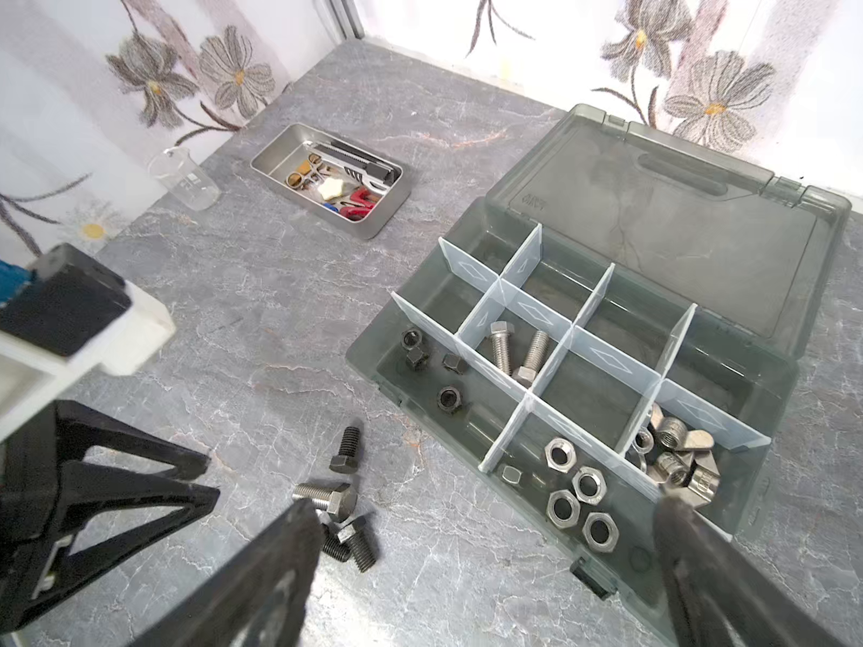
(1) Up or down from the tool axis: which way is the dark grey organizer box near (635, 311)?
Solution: down
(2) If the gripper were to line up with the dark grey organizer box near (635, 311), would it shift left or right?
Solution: right
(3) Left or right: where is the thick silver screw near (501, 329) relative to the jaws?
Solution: right
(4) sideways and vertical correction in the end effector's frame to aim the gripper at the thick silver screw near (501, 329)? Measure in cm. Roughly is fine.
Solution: 2 to the right; 7 down
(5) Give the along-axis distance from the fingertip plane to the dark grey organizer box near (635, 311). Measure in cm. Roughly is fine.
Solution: 24
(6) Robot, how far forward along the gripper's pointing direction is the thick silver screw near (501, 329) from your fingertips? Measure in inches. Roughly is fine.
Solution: 9
